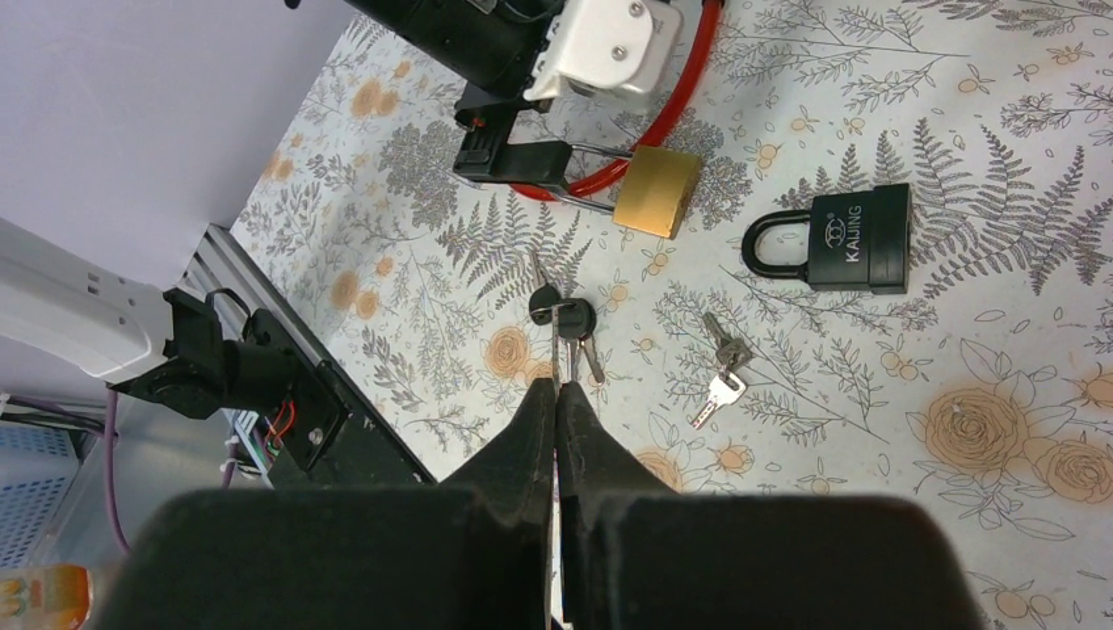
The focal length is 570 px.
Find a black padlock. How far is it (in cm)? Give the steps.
Location: (860, 235)
Edge pixels: (743, 238), (910, 238)
Size in pixels = 910 - 743 = 167 px
True size ≈ 8.8 cm
Distance = focal length * true size / size in pixels = 570 * 8.8 / 167 = 30.0 cm
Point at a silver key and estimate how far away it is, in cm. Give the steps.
Location: (725, 390)
Edge pixels: (691, 424), (738, 377)
Size in pixels = sqrt((738 - 691)^2 + (424 - 377)^2) = 66 px
True size ≈ 4.0 cm
Distance = focal length * true size / size in pixels = 570 * 4.0 / 66 = 34.5 cm
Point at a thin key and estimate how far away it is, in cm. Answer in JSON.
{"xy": [586, 340], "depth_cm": 39.7}
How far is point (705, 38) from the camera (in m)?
0.388
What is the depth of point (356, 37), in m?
0.655
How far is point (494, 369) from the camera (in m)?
0.434
